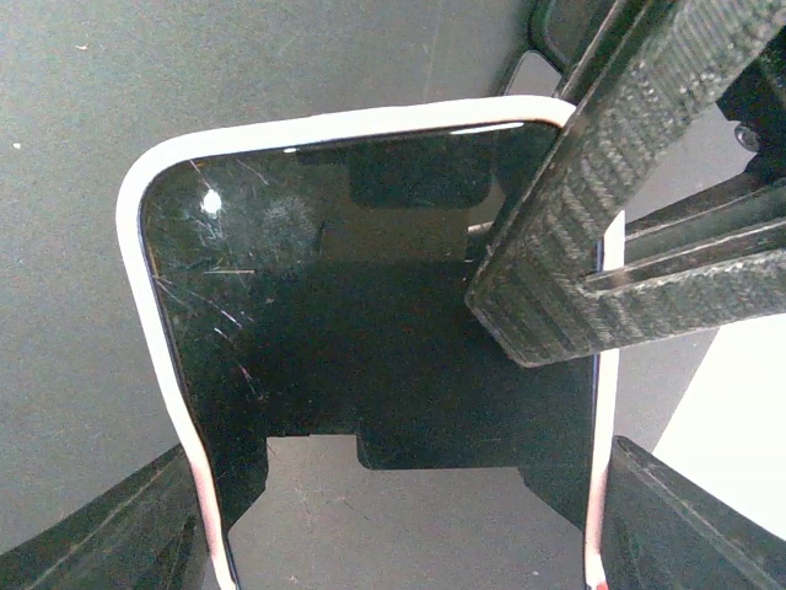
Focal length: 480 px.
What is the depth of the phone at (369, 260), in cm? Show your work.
True size ~ 6.6 cm
Edge pixels: (328, 115), (428, 466)
Size in pixels = sqrt((428 - 328)**2 + (466 - 115)**2) = 365 px
Depth = focal length * true size / size in pixels = 480 * 6.6 / 365 = 8.7 cm
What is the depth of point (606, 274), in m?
0.07
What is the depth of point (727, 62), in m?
0.05
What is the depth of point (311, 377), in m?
0.09
